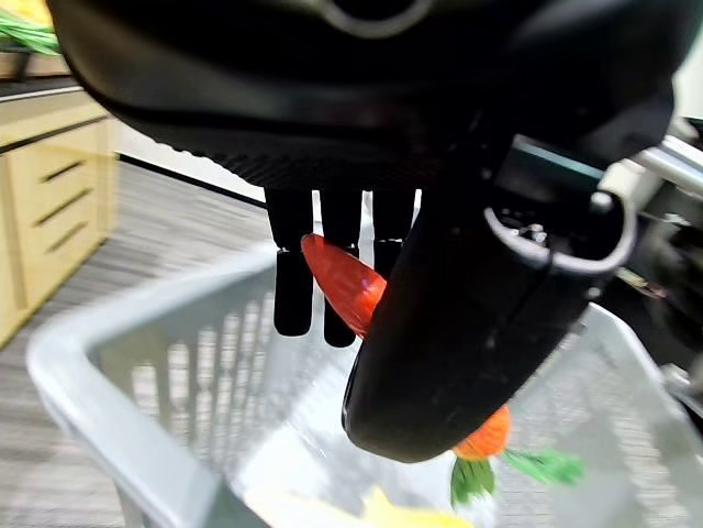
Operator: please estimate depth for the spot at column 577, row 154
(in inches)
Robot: ~2.1 in
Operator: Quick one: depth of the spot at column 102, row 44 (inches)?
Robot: ~1.7 in
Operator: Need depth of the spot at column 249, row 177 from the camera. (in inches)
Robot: ~3.1 in
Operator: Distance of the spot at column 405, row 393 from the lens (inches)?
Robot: ~2.9 in
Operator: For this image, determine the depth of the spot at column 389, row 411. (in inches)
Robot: ~3.1 in
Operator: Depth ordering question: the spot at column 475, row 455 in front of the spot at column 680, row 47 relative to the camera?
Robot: nope
